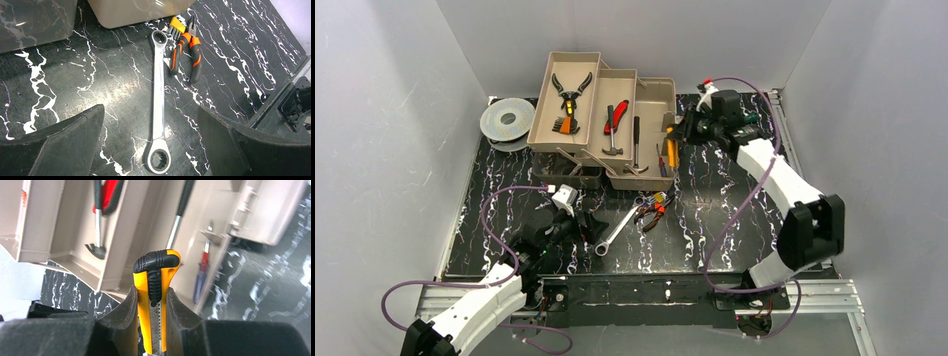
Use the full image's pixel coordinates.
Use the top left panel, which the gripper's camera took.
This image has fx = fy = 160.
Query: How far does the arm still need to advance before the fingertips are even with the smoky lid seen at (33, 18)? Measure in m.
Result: The approach-axis offset between the TCP and the smoky lid seen at (33, 18) is 0.073 meters.
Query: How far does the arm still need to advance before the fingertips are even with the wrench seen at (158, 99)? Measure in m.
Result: The approach-axis offset between the TCP and the wrench seen at (158, 99) is 0.067 meters.
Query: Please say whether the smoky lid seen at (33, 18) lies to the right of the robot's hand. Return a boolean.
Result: False
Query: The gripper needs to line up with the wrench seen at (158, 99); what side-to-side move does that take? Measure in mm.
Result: Measured sideways from the fingers, the position of the wrench seen at (158, 99) is 12 millimeters right.
